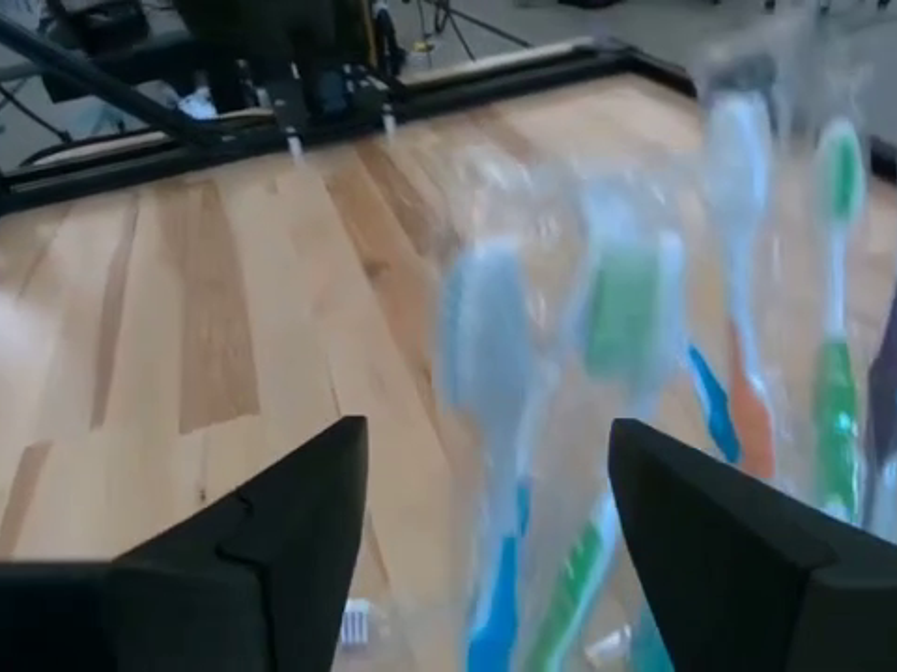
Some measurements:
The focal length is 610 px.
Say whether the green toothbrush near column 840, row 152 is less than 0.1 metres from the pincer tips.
no
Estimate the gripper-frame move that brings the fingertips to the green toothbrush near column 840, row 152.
0.110 metres to the right, then 0.045 metres up, then 0.090 metres forward
